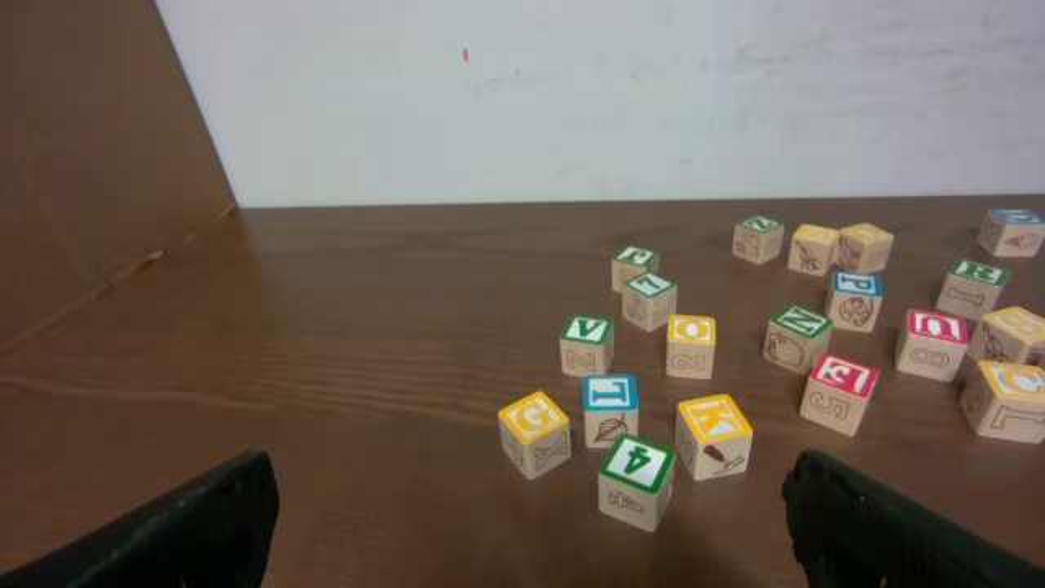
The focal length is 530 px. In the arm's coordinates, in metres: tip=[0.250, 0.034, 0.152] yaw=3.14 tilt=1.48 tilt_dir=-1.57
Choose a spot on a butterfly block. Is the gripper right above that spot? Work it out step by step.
Butterfly block: pixel (712, 430)
Where the gripper would land: below the picture
Gap right in the picture ≈ 0.087 m
Gap up in the picture ≈ 0.132 m
Picture right, in the arm's axes = (cos(yaw), sin(yaw)) = (cos(3.14), sin(3.14)) = (-1.000, 0.002)
Picture up, in the arm's axes = (-sin(yaw), cos(yaw)) = (-0.002, -1.000)
Move = gap right * picture right + gap up * picture up = 0.087 * (-1.000, 0.002) + 0.132 * (-0.002, -1.000) = (-0.087, -0.132) m
Goal = tip + move = (0.250, 0.034) + (-0.087, -0.132) = (0.163, -0.098) m
Distance to move = sqrt((-0.087)^2 + (-0.132)^2) = 0.158 m
Lined up (within 0.02 m)? 0.158 >= 0.02, so no
